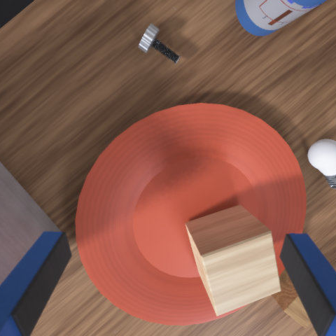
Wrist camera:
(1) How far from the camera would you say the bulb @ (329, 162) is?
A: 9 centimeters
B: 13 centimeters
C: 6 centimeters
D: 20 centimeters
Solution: D
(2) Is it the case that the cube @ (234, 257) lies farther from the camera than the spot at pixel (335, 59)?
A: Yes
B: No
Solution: B
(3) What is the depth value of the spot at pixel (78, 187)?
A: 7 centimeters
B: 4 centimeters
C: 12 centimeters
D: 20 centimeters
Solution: D
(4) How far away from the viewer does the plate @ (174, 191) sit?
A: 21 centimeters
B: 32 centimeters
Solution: A
